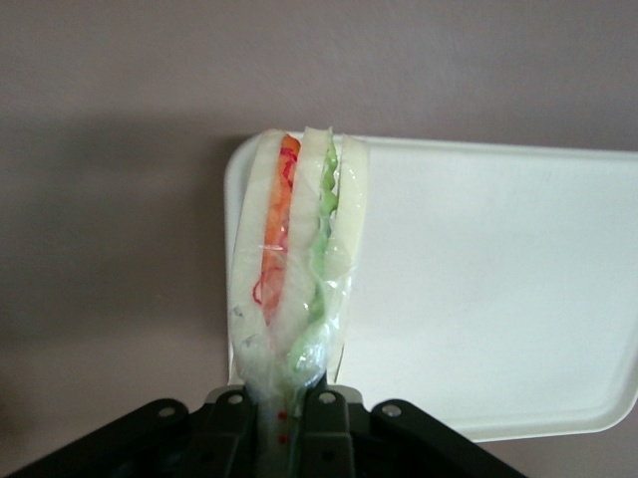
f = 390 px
Prompt: Can you tell if the sandwich at <294, 269> is more than 23 cm away from the camera?
Response: no

Prompt: Estimate how far from the lens the cream tray at <498, 299> is. [centimetres]
Response: That's 32.4 cm.

Prompt: Depth reading at point <555, 428> in centimetres?
Response: Looks like 38.5 cm.

Prompt: Find the depth of point <145, 128>. [centimetres]
Response: It's 23.9 cm away.

